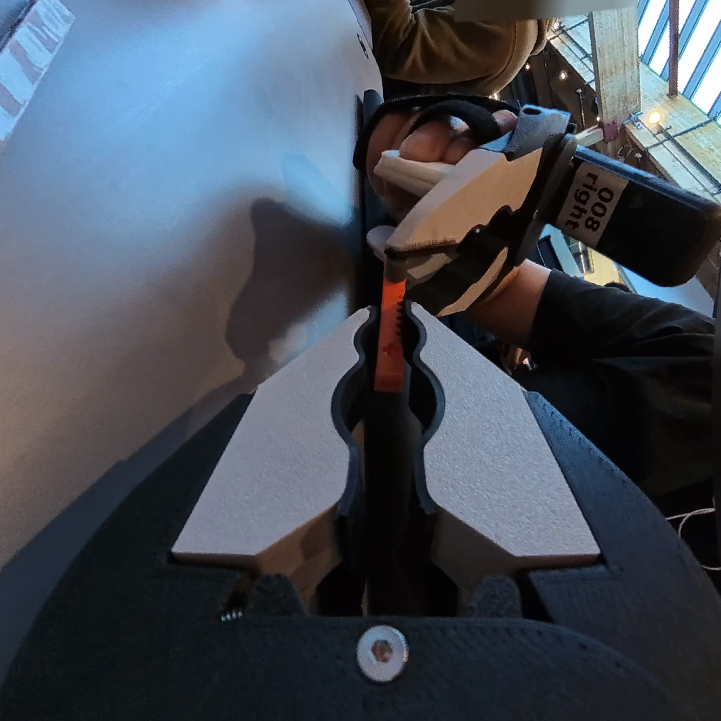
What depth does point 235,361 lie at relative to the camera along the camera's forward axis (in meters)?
0.148

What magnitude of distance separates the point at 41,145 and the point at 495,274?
190 mm

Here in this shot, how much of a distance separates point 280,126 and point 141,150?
131 mm

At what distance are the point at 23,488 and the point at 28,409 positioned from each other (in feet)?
0.049

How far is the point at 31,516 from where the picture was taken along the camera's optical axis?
0.277ft

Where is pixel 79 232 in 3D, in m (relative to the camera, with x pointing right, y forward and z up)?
(-0.068, 0.112, 0.032)

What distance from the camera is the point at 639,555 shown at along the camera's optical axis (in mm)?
62

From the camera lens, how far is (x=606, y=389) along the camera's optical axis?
1.264 ft

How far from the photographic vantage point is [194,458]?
0.084 meters

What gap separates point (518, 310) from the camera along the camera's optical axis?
0.461 metres

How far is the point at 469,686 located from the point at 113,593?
0.160 feet

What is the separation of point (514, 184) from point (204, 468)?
0.530 ft

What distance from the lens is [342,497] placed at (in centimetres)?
7.4

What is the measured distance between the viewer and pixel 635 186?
210 millimetres

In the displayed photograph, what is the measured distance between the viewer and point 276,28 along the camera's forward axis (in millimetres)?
301

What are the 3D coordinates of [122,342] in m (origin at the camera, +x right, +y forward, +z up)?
(-0.058, 0.113, 0.005)

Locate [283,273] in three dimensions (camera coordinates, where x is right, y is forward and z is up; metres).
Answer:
(-0.033, 0.197, 0.040)
